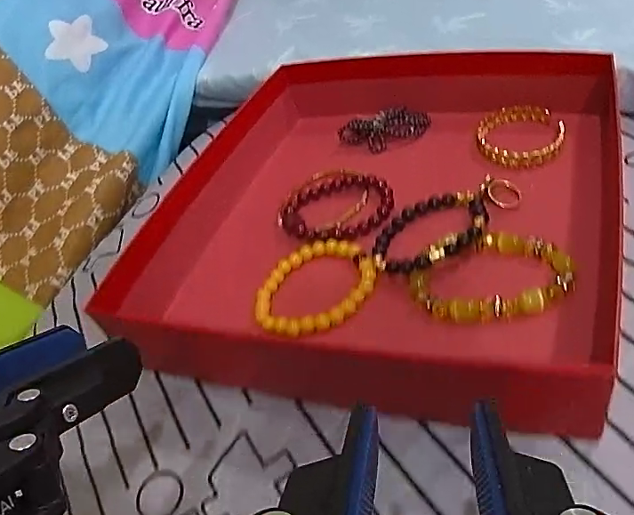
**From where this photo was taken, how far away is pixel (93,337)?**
approx. 31.7 centimeters

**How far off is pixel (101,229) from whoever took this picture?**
approx. 41.8 centimeters

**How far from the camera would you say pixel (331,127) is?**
approx. 40.4 centimeters

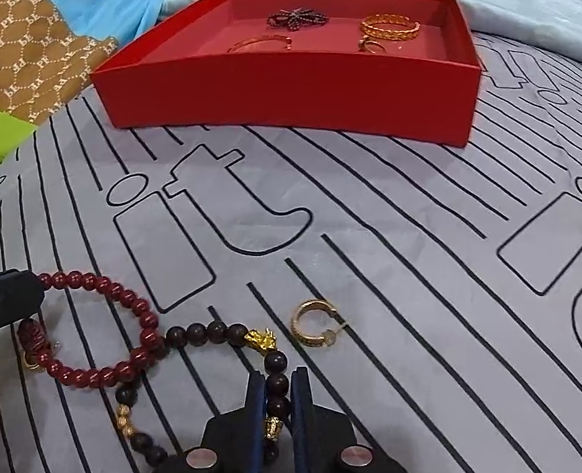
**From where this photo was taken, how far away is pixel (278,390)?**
approx. 12.1 centimeters

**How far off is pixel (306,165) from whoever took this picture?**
approx. 19.7 centimeters

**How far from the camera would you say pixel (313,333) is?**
approx. 13.6 centimeters

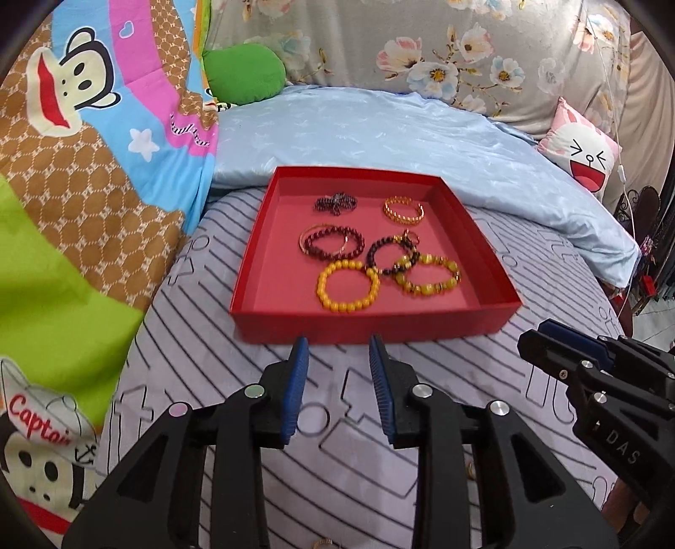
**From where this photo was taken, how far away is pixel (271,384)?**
approx. 8.5 centimeters

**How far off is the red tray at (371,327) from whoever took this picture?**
approx. 18.7 centimeters

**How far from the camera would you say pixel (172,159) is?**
approx. 32.8 centimeters

